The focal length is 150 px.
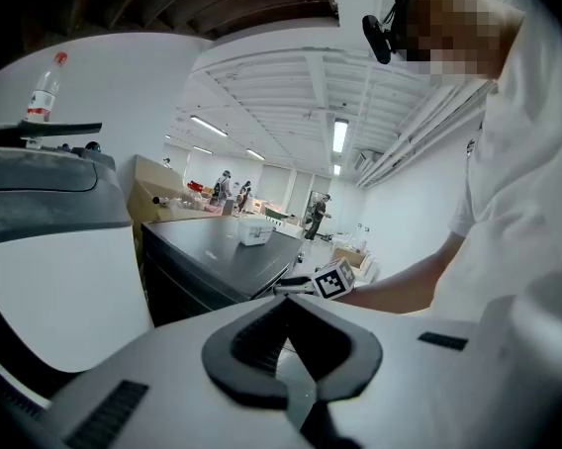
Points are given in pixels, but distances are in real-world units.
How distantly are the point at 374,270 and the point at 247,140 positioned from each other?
14.996ft

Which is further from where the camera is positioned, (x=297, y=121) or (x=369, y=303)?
(x=297, y=121)

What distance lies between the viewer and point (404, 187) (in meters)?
2.14

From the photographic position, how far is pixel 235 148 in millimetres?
4354

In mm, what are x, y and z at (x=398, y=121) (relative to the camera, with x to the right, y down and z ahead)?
(1682, -1467, 1518)

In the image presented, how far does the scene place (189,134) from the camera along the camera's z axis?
12.210 ft

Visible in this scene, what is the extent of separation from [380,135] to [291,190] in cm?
276.6

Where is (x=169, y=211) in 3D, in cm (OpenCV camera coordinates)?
(-61.8, -6.9, 71.7)

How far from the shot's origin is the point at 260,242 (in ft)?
2.03

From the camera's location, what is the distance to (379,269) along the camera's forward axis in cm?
227.7

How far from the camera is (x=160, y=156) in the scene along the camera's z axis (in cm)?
112.9

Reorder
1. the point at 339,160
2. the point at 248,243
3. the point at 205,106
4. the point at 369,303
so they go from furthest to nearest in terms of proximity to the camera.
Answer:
the point at 339,160, the point at 205,106, the point at 248,243, the point at 369,303

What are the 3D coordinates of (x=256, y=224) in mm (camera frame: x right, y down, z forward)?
(-92, 2, 560)

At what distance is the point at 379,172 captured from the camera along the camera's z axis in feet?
9.41

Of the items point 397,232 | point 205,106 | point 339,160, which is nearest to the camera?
point 397,232

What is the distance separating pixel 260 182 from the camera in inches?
179.50

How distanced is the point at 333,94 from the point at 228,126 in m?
3.16

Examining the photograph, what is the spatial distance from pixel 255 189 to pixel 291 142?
176.8cm

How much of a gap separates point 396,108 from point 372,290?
7.627ft

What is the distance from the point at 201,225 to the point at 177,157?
16.786ft

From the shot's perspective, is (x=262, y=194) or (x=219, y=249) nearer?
(x=219, y=249)

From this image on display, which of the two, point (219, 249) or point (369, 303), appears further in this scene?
point (219, 249)

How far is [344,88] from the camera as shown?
1.38 meters
